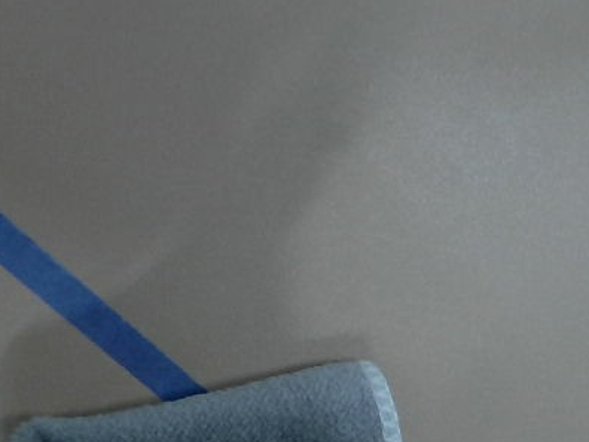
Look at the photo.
[request] Could you estimate how far the point at x=418, y=334 is from the camera in millimeters? Roughly is fine.
[reply] It's roughly 223 mm from the lens.
[request] What is the distance between the camera and the point at x=60, y=225 in millimeters? Roughly is fine.
[reply] About 185 mm.
[request] What's the depth to the point at x=348, y=341 in millimeters? Roughly is fine.
[reply] Around 215 mm.
[request] which is nearer, the point at x=180, y=261 or the point at x=518, y=411
[reply] The point at x=180, y=261, by the look of it.
[request] Is the point at x=317, y=183 less than 100 mm from the camera?
[reply] no
